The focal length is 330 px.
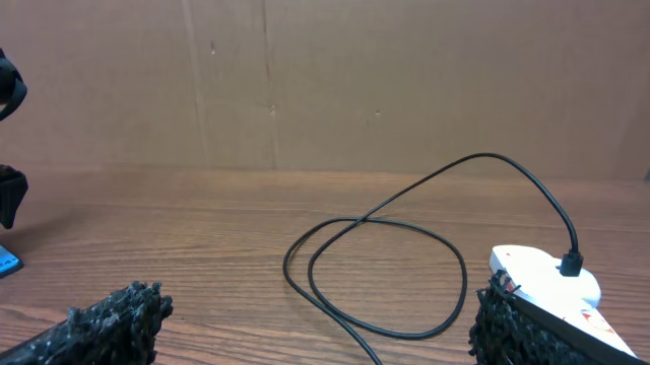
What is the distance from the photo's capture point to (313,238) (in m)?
0.442

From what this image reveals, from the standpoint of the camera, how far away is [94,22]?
0.589m

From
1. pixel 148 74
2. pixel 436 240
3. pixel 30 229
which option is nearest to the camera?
pixel 436 240

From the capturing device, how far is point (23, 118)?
0.687 m

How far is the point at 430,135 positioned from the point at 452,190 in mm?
107

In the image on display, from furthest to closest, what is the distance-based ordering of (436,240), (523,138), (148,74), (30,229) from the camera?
(148,74) > (523,138) > (30,229) > (436,240)

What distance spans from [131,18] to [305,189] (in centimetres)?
43.1

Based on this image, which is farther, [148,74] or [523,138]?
[148,74]

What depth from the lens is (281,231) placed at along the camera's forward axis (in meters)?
0.459

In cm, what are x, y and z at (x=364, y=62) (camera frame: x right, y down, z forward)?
(7.1, -20.2, 55.9)

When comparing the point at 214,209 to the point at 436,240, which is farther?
the point at 214,209

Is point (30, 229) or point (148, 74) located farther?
point (148, 74)

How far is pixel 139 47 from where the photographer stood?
0.596 m

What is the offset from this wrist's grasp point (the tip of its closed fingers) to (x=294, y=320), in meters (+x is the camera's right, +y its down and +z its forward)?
(-0.027, 0.101, 0.225)

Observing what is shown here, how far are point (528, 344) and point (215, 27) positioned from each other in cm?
62.3

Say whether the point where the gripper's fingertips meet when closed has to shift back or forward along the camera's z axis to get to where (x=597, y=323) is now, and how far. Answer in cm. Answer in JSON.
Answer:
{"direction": "forward", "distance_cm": 13.9}

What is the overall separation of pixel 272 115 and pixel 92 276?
0.375 m

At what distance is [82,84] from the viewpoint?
640mm

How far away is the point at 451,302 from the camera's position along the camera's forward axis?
0.335 metres

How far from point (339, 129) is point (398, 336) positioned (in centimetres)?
39.3

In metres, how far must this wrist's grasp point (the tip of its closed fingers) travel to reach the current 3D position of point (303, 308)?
0.257

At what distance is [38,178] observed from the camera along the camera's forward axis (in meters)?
0.642

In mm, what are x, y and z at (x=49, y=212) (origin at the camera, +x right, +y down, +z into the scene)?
(-438, 50, 524)

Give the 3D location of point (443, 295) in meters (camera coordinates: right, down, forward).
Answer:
(0.127, 0.120, 0.344)

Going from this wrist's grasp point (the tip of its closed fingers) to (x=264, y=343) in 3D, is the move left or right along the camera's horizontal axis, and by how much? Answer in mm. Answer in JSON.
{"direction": "left", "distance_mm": 52}

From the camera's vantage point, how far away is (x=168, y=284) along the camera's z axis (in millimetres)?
368

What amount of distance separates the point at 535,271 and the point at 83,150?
32.42 inches
